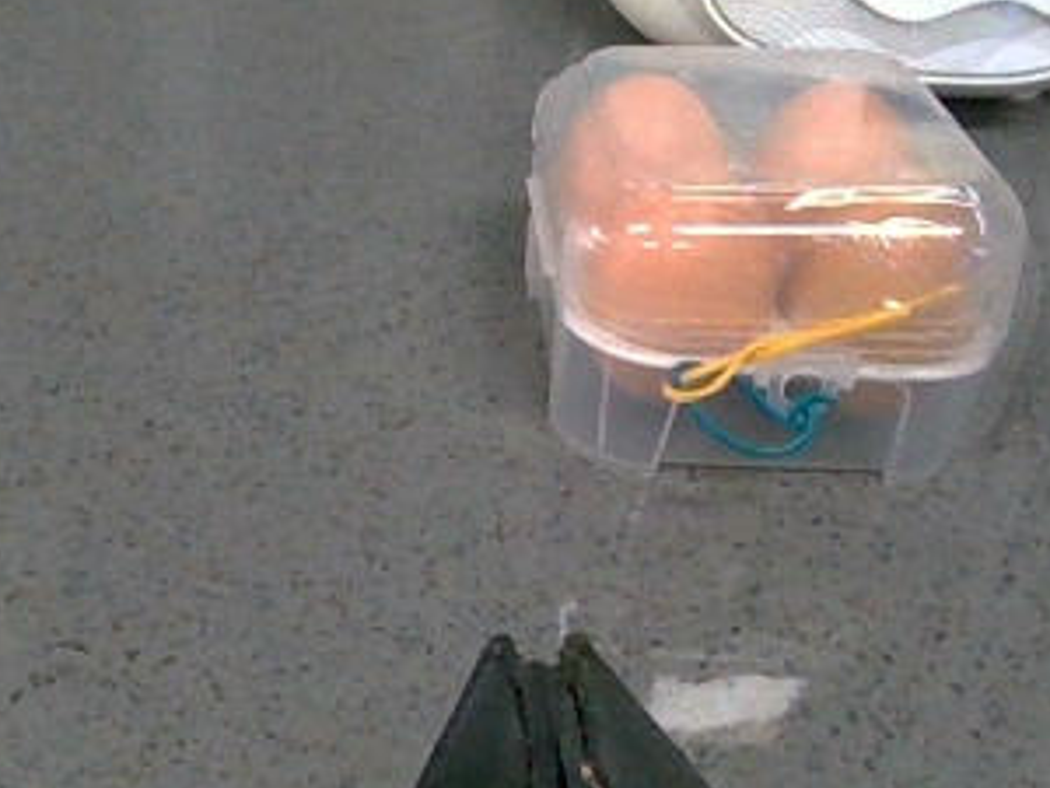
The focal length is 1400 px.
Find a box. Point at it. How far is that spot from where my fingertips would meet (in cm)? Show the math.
Where the fingertips would meet: at (512, 690), depth ~ 10.2 cm
Box: at (778, 253), depth ~ 29.1 cm
Ahead = object depth - fingertip depth = 29.1 - 10.2 = 18.9 cm
Right of the fingertips ~ 7.2 cm
Down from the fingertips ~ -5.1 cm
Straight-line distance = sqrt(ahead**2 + right**2 + down**2) = sqrt(18.9**2 + 7.2**2 + (-5.1)**2) = 20.9 cm
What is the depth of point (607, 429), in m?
0.311
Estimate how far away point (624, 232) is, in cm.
29.6
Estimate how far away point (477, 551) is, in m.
0.289
